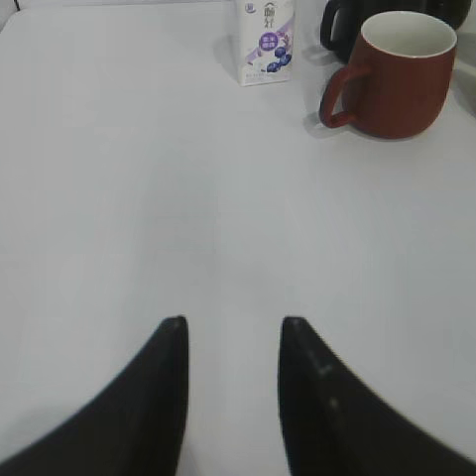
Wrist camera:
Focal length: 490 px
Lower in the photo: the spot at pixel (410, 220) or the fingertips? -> the fingertips
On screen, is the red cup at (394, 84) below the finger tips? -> no
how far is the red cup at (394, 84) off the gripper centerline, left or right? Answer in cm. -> right by 13.7 centimeters
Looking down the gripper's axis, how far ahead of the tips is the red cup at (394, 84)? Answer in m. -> about 0.316 meters
